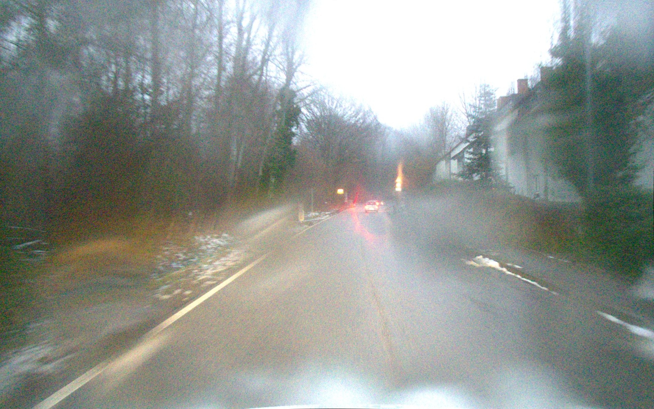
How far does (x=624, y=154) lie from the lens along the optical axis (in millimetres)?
14996

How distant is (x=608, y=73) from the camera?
1470cm

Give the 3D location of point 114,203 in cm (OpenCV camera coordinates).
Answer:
(-556, 6, 1400)

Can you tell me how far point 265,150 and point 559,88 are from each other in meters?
19.9

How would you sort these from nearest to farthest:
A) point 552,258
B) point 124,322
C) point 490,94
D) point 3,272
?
point 124,322, point 3,272, point 552,258, point 490,94

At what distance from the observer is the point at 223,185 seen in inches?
1028

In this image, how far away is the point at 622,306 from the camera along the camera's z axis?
24.3ft

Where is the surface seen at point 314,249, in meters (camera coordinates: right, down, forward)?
(-0.54, 1.42, 17.07)

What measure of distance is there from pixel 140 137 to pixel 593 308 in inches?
469

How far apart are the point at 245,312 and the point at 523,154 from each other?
84.7 ft

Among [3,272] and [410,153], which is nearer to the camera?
[3,272]

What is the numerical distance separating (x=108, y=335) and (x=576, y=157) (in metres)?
13.1

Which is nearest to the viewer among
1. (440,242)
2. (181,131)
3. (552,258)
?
(552,258)

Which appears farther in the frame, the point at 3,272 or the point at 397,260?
the point at 397,260

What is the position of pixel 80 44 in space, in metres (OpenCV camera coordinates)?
(-4.31, -2.55, 9.40)

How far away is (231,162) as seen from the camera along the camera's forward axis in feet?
93.0

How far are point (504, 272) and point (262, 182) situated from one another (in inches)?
1056

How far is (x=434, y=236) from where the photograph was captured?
78.8 ft

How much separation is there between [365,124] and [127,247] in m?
18.2

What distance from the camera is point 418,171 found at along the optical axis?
6512cm

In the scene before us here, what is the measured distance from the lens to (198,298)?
8.48m

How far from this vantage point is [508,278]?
11124mm

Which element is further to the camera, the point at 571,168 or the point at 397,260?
the point at 571,168
